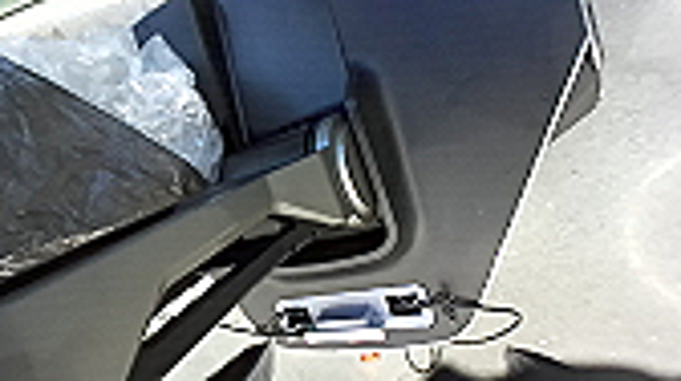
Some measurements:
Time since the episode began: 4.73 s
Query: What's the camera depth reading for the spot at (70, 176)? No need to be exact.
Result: 287 millimeters from the camera.
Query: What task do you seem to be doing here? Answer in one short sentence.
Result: The task isn't clear from this photo alone.
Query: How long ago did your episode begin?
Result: 4.73 s ago
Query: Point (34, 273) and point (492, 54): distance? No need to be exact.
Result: 389 millimeters
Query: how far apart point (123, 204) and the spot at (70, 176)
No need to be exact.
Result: I'd say 43 millimeters.
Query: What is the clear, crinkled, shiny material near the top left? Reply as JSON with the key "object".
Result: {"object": "clear crinkled plastic"}
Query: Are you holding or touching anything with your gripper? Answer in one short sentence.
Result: I can't tell for sure from this blurry view whether the gripper is holding or touching anything.
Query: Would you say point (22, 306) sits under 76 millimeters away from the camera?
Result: No
